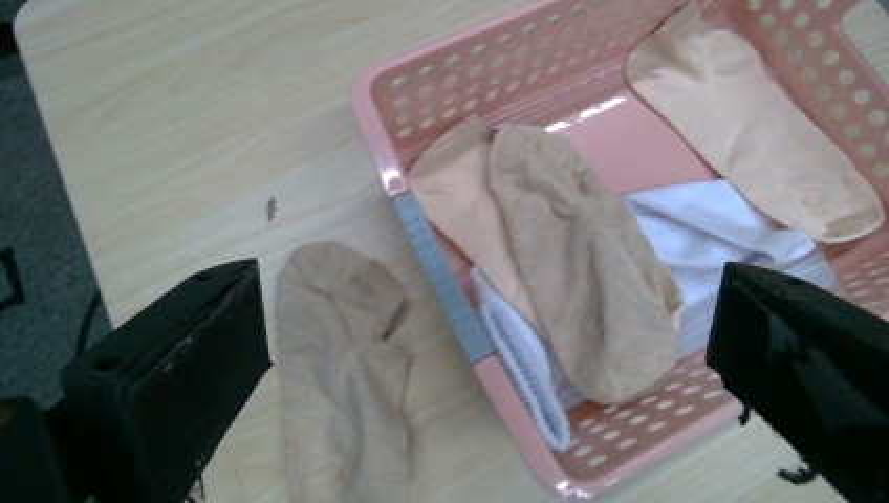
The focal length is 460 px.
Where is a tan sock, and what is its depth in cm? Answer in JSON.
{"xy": [695, 74], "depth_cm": 30.7}
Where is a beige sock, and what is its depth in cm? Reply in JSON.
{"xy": [340, 298], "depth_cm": 26.3}
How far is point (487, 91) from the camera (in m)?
0.276
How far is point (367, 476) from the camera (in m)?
0.253
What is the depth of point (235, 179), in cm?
29.0
